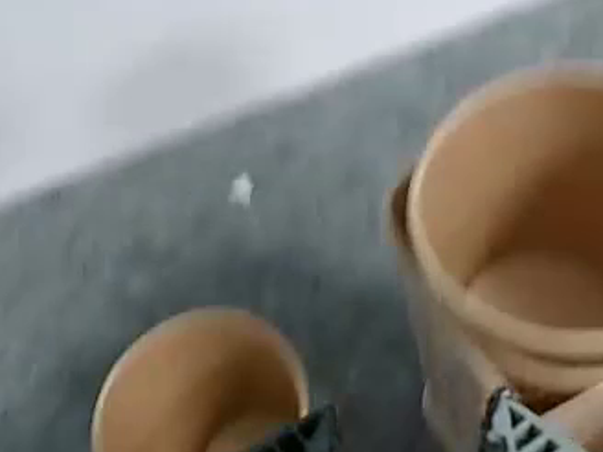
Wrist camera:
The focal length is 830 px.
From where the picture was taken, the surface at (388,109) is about 43.2 centimetres away.
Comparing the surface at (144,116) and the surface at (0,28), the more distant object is the surface at (144,116).
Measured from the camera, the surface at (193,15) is 38.5 centimetres away.
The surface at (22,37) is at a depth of 36.8 centimetres.
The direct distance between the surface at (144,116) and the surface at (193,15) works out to 6.4 centimetres.
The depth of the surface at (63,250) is 42.0 centimetres.
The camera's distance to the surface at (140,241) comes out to 41.6 centimetres.
